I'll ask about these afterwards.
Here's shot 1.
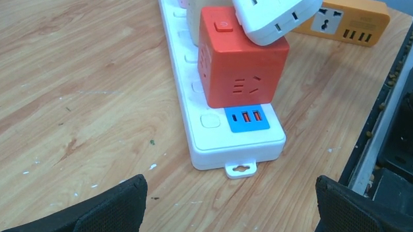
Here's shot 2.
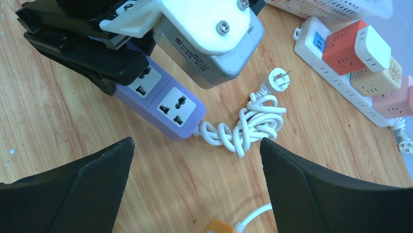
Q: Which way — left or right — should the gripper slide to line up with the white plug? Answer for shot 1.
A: Right.
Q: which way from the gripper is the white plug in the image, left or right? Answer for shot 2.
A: Right.
